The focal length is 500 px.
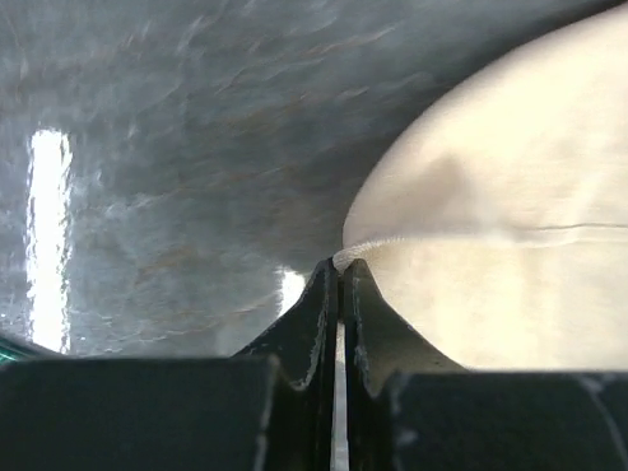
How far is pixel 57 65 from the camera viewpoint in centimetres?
18.4

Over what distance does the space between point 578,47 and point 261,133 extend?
0.171m

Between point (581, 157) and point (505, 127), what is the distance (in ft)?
0.190

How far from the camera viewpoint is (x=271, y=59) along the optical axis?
0.208m

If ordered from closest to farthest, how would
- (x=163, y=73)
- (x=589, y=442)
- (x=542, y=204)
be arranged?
1. (x=589, y=442)
2. (x=163, y=73)
3. (x=542, y=204)

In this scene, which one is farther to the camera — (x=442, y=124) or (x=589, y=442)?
(x=442, y=124)

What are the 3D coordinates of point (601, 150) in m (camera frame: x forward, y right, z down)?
(0.270, 0.163, -0.048)

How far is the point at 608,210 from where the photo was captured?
0.282m

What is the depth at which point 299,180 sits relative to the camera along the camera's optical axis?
8.82 inches

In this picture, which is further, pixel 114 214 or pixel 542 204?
pixel 542 204

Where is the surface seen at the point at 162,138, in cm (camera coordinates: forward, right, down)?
(20.2, -6.0, -3.9)

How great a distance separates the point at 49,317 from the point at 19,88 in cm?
8.8

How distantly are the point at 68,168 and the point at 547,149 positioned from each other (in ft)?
0.752

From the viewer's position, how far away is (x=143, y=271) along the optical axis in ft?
0.695

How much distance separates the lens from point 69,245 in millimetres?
200

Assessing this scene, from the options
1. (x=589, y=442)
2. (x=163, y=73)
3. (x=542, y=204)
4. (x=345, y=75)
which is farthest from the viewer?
(x=542, y=204)

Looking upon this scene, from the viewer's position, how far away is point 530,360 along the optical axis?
0.957 feet

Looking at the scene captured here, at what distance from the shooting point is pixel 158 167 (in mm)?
204

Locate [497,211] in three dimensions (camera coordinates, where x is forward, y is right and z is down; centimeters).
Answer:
(25.9, 9.7, -1.3)

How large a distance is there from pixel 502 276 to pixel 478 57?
0.118 m

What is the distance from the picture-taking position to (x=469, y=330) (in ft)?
0.890

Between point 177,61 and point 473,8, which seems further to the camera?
point 473,8

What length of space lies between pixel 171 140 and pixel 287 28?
0.220 ft
